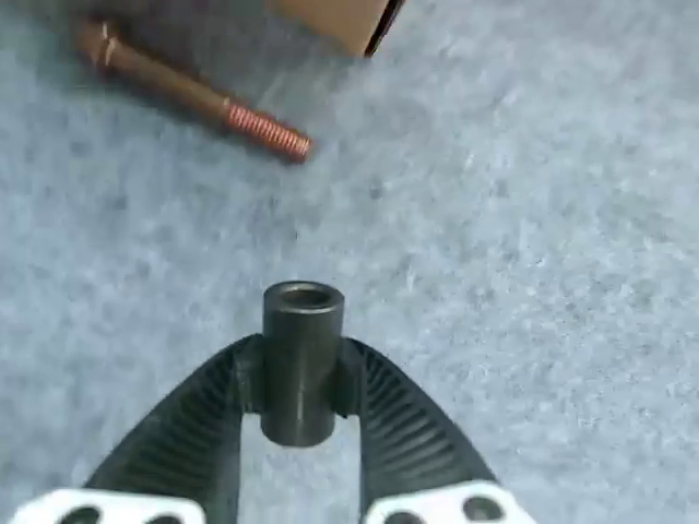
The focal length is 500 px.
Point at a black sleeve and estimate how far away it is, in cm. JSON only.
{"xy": [300, 354], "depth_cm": 11.0}
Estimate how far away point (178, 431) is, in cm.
9.0
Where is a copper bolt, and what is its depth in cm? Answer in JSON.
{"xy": [190, 99], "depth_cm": 14.9}
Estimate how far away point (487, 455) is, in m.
0.173
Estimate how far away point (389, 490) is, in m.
0.079
